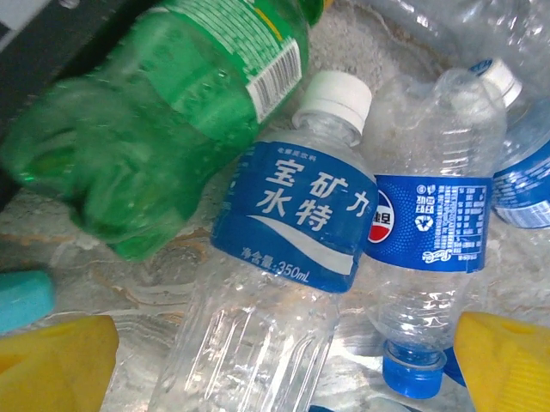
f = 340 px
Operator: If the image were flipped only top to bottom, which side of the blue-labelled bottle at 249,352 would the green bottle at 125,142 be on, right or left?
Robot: Left
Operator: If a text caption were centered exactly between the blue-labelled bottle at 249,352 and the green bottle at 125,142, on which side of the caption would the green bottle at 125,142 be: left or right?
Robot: Left
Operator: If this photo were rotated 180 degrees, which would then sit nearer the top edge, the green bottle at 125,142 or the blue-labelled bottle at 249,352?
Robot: The blue-labelled bottle
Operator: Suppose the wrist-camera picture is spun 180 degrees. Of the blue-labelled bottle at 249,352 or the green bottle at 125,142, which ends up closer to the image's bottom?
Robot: The green bottle
